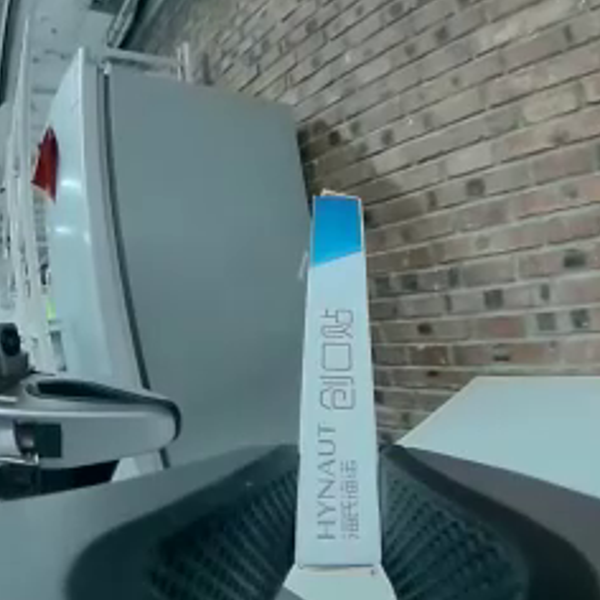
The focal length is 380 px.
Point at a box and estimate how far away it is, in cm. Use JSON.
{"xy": [331, 402], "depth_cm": 11.3}
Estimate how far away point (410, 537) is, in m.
0.087
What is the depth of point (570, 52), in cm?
60.6
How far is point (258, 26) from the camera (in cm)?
116.4
